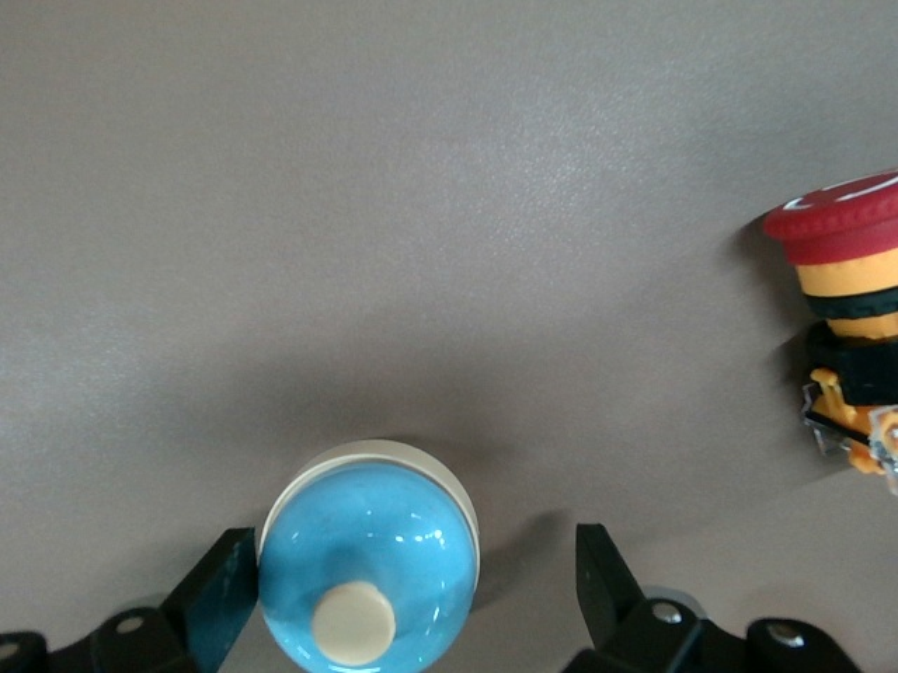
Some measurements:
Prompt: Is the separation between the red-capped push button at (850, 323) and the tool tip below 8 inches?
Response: Yes

